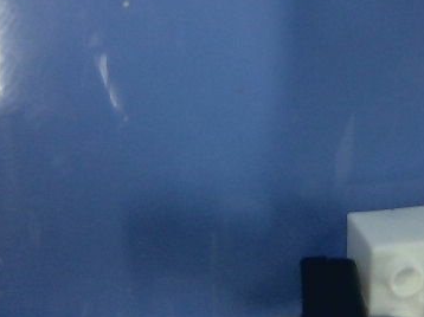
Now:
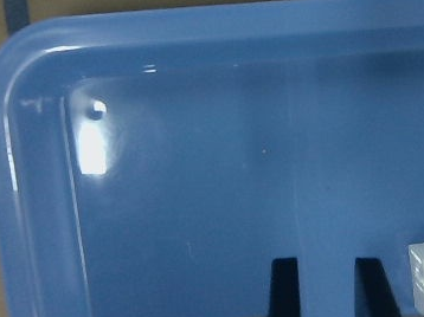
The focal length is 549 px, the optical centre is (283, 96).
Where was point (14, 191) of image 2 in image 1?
out of view
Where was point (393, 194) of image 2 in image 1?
[336, 125]
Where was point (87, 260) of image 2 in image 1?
out of view
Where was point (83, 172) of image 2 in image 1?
out of view
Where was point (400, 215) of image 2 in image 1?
[343, 162]
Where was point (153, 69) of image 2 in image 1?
out of view
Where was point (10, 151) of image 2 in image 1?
out of view
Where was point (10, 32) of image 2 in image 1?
out of view
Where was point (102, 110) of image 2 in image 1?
out of view
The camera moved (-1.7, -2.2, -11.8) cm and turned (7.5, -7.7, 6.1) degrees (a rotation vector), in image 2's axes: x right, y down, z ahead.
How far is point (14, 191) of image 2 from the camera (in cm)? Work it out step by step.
Same point in image 1: out of view, so can't triangulate
Estimated depth ~ 21.5 cm
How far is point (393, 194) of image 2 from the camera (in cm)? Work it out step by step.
Same point in image 1: (336, 125)
Lens distortion: small
Without the rotation = (336, 125) rotated by (-7.5, 7.7, -6.1) degrees = (420, 189)
Parallax in x = 420 - 393 = 27 px
Pixels from centre = 420 - 283 = 137 px
Depth = (focal length * move right - pixels from centre * move ahead) / parallax = (549 * (-1.7) - 137 * (-11.8)) / 27 = (-933.3 - (-1616.6)) / 27 = 683.3 / 27 = 25.3 cm
